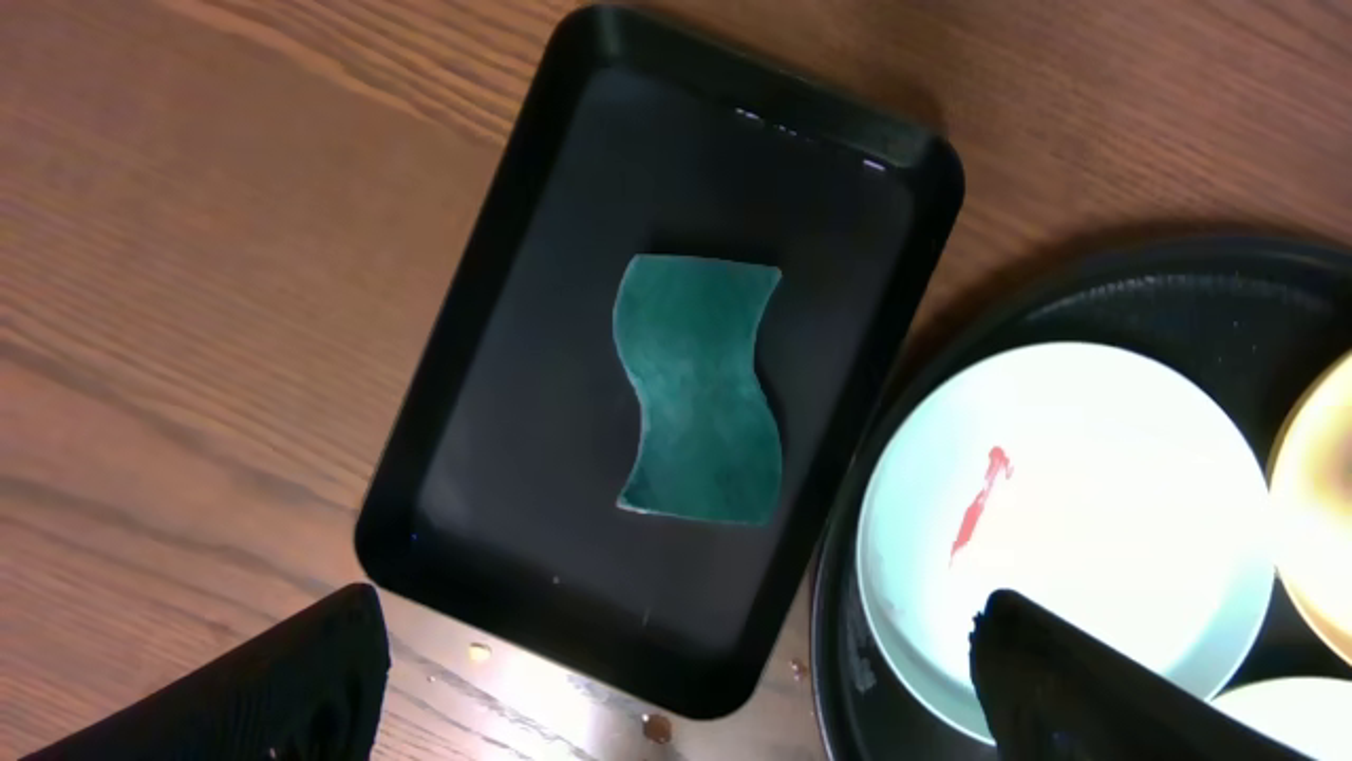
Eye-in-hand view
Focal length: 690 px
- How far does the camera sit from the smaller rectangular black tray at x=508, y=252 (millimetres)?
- It's roughly 328 mm from the lens.
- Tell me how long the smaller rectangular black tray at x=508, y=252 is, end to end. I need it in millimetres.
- 274 mm, roughly.
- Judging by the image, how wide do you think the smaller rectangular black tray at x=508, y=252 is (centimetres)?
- Approximately 19.3 cm.
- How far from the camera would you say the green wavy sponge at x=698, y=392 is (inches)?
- Looks like 11.8 in.
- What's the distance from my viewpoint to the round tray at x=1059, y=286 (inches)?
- Its depth is about 12.2 in.
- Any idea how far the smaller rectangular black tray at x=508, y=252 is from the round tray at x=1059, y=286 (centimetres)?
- 25.5 cm or so.
